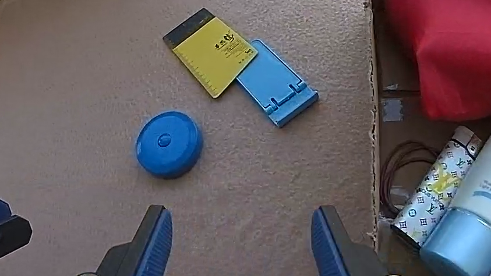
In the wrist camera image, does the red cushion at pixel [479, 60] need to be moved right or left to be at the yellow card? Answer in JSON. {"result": "left"}
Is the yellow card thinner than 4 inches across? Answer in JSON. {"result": true}
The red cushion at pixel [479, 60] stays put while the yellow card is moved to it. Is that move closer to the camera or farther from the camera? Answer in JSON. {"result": "closer"}
